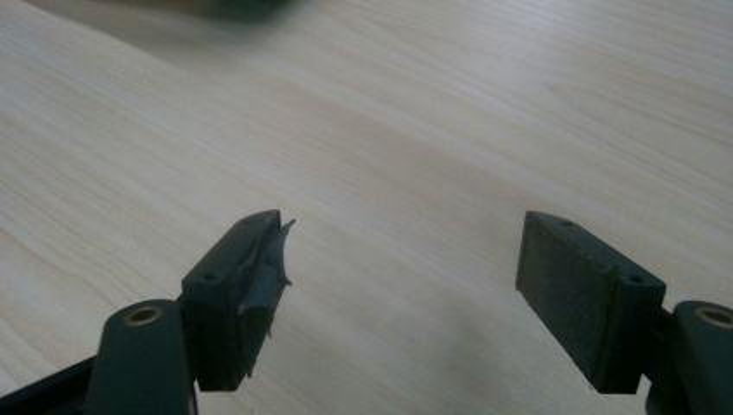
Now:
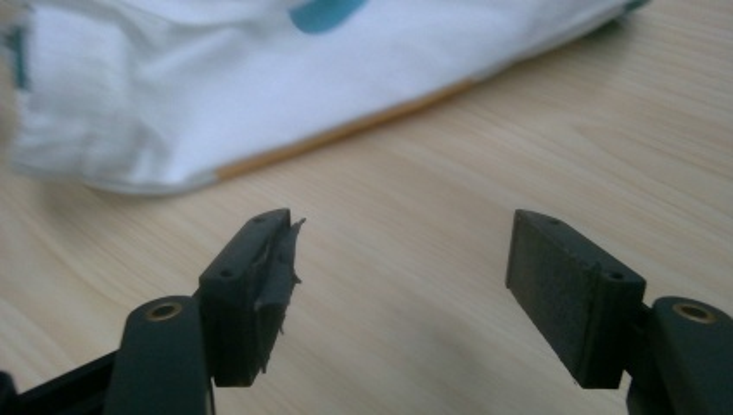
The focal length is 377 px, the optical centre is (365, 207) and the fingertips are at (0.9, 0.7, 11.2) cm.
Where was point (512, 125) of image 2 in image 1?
[481, 83]
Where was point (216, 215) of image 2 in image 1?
[174, 178]
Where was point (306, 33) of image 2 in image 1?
out of view
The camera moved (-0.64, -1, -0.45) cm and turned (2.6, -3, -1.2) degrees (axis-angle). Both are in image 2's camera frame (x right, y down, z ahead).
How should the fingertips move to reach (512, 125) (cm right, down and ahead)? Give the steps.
Same point in image 1: (481, 83)
Lens distortion: small
With the camera's turn undone = (481, 83) rotated by (-2.6, 3, 1.2) degrees = (504, 102)
Parallax in y = 102 − 125 = -23 px
Pixels from centre = 102 − 207 = -105 px
Depth = (focal length × move down − pixels from centre × move ahead) ÷ parallax = (377 × (-1) − (-105) × (-0.45)) ÷ (-23) = (-377 − 47.25) ÷ (-23) = -424.25 ÷ (-23) = 18.4 cm
Right of the camera = (x − centre x) × depth ÷ focal length = (512 − 365) × 18.4 ÷ 377 = 7.2 cm
Down from the camera = (y − centre y) × depth ÷ focal length = (125 − 207) × 18.4 ÷ 377 = -4.0 cm
Offset = (right, down, depth) − fingertips = (7.2, -4.0, 18.4) − (0.9, 0.7, 11.2) = (6.3, -4.7, 7.2) cm
Between the fingers? no
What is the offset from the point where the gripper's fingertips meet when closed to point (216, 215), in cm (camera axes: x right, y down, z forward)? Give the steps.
Same point in image 1: (174, 178)
Lens distortion: small
With the camera's turn undone = (174, 178) rotated by (-2.6, 3, 1.2) degrees = (199, 192)
Parallax in y = 192 − 215 = -23 px
Pixels from centre = 192 − 207 = -15 px
Depth = (focal length × move down − pixels from centre × move ahead) ÷ parallax = (377 × (-1) − (-15) × (-0.45)) ÷ (-23) = (-377 − 6.75) ÷ (-23) = -383.75 ÷ (-23) = 16.7 cm
Right of the camera = (x − centre x) × depth ÷ focal length = (216 − 365) × 16.7 ÷ 377 = -6.6 cm
Down from the camera = (y − centre y) × depth ÷ focal length = (215 − 207) × 16.7 ÷ 377 = 0.4 cm
Offset = (right, down, depth) − fingertips = (-6.6, 0.4, 16.7) − (0.9, 0.7, 11.2) = (-7.5, -0.3, 5.5) cm
Between the fingers? no
